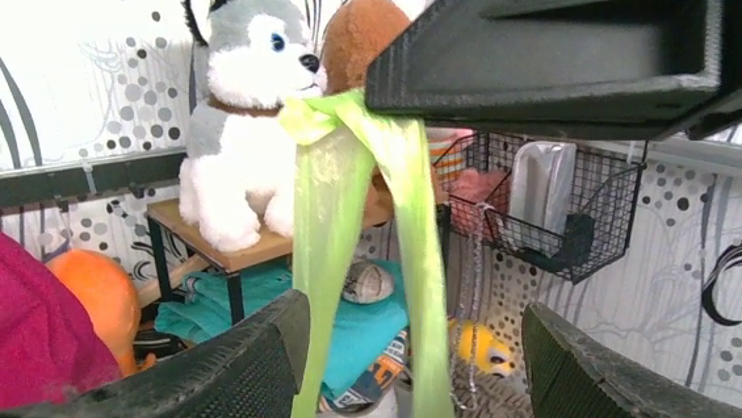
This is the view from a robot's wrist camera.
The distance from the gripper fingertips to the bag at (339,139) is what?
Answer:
Approximately 5.2 cm.
